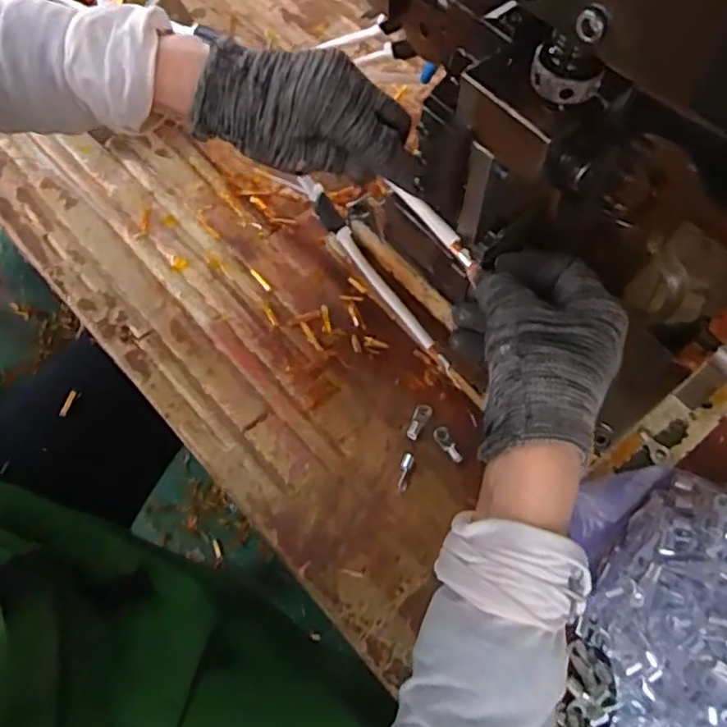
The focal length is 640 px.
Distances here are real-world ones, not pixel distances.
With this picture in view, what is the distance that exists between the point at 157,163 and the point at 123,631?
42.5cm

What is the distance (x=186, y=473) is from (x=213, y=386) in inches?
28.92

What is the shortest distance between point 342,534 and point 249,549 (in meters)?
0.747

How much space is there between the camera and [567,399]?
0.285m

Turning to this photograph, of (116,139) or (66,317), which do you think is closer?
(116,139)

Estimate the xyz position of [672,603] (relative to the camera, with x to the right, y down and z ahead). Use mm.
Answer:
(185, 144, 386)

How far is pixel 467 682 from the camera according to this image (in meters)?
0.259

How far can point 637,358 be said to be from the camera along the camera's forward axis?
408 mm

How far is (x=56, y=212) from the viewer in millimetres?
561

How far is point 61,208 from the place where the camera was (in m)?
0.564

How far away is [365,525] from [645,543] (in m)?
0.179

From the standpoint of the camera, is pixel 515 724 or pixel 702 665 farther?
pixel 702 665

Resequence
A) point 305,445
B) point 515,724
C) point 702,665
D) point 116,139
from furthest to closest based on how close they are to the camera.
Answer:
point 116,139 → point 305,445 → point 702,665 → point 515,724

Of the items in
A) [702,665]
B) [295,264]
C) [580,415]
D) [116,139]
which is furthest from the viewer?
[116,139]

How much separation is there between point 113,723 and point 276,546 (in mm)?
224

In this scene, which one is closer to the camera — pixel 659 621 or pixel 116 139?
pixel 659 621

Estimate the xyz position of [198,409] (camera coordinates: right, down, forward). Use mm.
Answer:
(-123, 35, 482)

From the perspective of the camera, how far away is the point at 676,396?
46.5 cm

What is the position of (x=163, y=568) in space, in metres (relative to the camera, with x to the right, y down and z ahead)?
(-0.189, 0.194, 0.609)

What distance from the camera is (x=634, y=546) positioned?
0.404 metres

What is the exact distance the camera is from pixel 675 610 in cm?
38.4

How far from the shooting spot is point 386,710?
57.7cm

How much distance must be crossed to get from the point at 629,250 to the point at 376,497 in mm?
237
